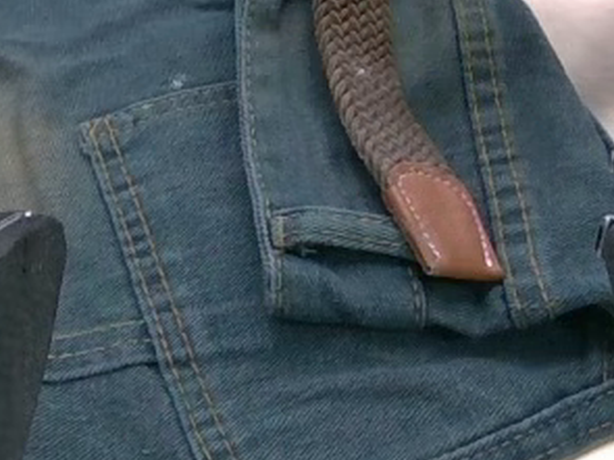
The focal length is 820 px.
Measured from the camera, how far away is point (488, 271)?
0.642 feet

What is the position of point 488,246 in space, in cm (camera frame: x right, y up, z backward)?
(4.4, -0.4, -20.1)

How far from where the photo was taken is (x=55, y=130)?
0.690ft

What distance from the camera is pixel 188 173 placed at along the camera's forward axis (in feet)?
0.67

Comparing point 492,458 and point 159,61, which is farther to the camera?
point 159,61

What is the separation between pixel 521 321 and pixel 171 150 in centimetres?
9.6

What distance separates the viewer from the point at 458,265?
194 millimetres

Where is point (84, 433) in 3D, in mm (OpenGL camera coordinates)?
(-46, -42, -166)

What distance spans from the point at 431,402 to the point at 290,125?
0.08 meters

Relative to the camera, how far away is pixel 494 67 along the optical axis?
9.05 inches

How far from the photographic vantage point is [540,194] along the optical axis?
213 mm

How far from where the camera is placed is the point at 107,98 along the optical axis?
0.22 meters

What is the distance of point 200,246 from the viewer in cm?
19.4

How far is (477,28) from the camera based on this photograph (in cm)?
23.4

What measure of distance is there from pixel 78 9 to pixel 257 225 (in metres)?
0.09

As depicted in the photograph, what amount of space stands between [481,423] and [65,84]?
139mm

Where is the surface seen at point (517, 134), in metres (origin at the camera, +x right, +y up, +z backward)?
(0.057, 0.026, -0.222)

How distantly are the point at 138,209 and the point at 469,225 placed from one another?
8.1 cm
